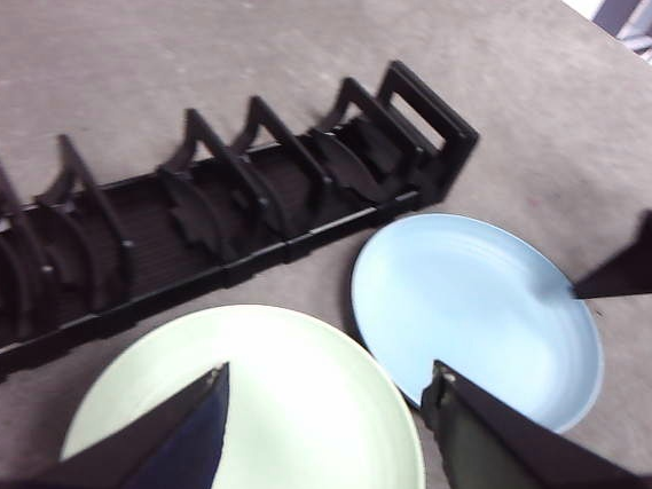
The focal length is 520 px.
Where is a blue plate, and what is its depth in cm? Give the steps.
Location: (477, 314)
Opposite edges: (351, 295), (599, 340)
Size in pixels = √((599 - 351)² + (340 - 295)²) = 252 px
True size ≈ 20.3 cm
Distance = focal length × true size / size in pixels = 520 × 20.3 / 252 = 41.9 cm
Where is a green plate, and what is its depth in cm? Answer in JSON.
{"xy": [300, 422], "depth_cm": 33.6}
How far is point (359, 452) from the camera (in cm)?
32.9
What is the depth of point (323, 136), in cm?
47.4
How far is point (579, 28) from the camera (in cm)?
83.0
